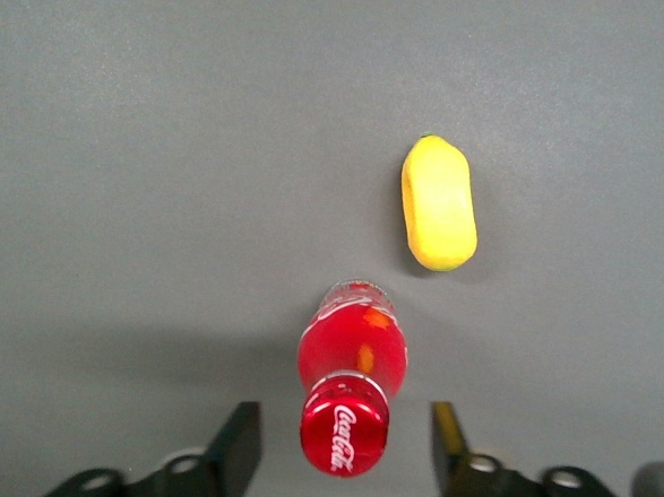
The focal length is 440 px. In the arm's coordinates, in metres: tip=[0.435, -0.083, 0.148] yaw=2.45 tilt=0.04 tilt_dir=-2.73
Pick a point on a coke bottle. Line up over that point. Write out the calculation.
Coke bottle: pixel (348, 373)
Where the gripper would land: (340, 421)
Offset right in the image ≈ 0.004 m
Offset up in the image ≈ 0.020 m
Image right, in the arm's axes = (cos(yaw), sin(yaw)) = (cos(2.45), sin(2.45)) = (-0.770, 0.638)
Image up, in the arm's axes = (-sin(yaw), cos(yaw)) = (-0.638, -0.770)
Move = offset right × image right + offset up × image up = 0.004 × (-0.770, 0.638) + 0.020 × (-0.638, -0.770) = (-0.016, -0.013) m
Target = tip + move = (0.435, -0.083) + (-0.016, -0.013) = (0.419, -0.096) m
Distance to move = √((-0.016)² + (-0.013)²) = 0.021 m
Lined up to begin with (within 0.02 m)? 0.021 ≥ 0.02, so no
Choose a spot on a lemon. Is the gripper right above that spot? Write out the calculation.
Lemon: pixel (439, 203)
Where the gripper would land: (340, 421)
Offset right in the image ≈ 0.055 m
Offset up in the image ≈ 0.082 m
Image right, in the arm's axes = (cos(yaw), sin(yaw)) = (cos(2.45), sin(2.45)) = (-0.770, 0.638)
Image up, in the arm's axes = (-sin(yaw), cos(yaw)) = (-0.638, -0.770)
Move = offset right × image right + offset up × image up = 0.055 × (-0.770, 0.638) + 0.082 × (-0.638, -0.770) = (-0.095, -0.028) m
Target = tip + move = (0.435, -0.083) + (-0.095, -0.028) = (0.340, -0.111) m
Distance to move = √((-0.095)² + (-0.028)²) = 0.099 m
Lined up (within 0.02 m)? 0.099 ≥ 0.02, so no
